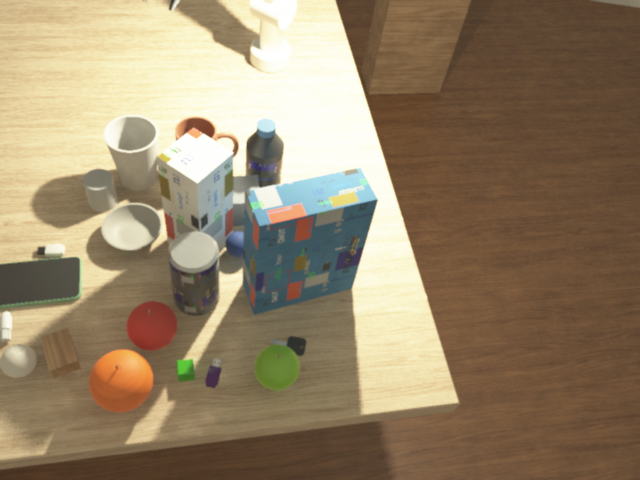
depth from camera for the bottle near x=265, y=153
Answer in centimeters. -> 96.7
Estimate the distance between the camera and the cube near x=185, y=370. Answer in centimeters. -> 83.0
Camera-wise, the spot at pixel x=447, y=249 or the box near x=197, y=187, which is closer? -> box near x=197, y=187
